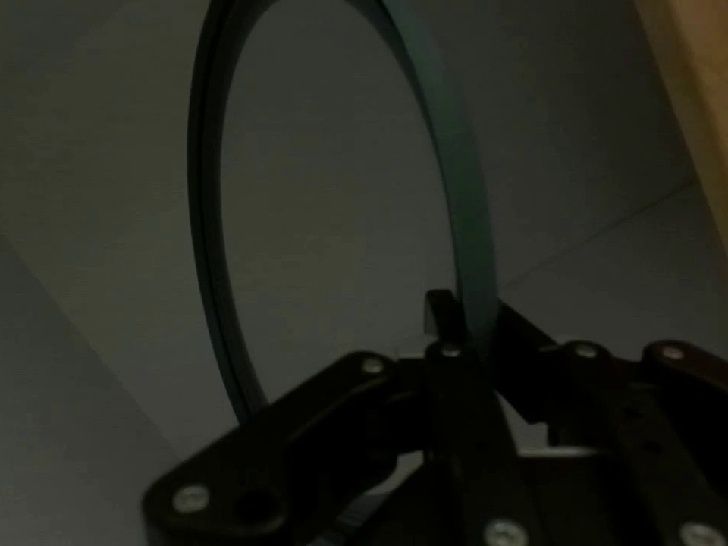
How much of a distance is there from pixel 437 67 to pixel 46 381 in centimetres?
41.7

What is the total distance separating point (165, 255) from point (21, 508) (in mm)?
218

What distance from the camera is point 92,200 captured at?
473 mm

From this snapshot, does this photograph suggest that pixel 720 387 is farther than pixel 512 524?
Yes

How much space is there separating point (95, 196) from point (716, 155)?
44.7 cm

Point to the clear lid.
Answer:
(475, 204)

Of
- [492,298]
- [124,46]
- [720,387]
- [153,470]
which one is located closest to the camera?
[720,387]

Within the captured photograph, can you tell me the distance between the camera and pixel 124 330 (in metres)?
0.509

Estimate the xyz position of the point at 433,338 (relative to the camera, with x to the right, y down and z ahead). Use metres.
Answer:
(0.018, 0.017, 0.140)

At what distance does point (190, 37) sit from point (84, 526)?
0.374 m

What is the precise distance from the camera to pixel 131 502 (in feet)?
1.496

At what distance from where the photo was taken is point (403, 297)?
0.498m

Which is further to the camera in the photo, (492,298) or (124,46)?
(124,46)

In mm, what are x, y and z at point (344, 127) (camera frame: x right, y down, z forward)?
(-15, -116, 441)

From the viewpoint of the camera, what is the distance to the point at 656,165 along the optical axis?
492 mm

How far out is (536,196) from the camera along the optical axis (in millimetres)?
490

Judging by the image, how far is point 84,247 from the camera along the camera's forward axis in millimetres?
483

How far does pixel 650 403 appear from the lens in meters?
0.100
